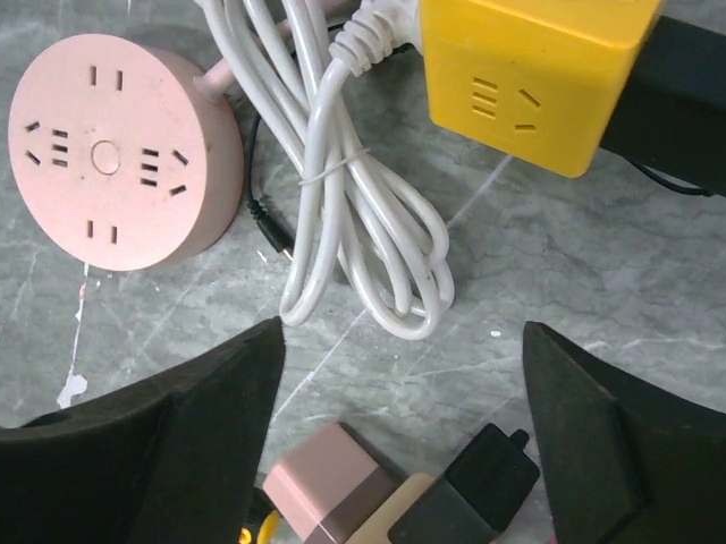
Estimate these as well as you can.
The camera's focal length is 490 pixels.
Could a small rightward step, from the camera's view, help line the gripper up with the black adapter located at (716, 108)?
yes

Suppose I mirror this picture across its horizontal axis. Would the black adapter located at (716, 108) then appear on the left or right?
right

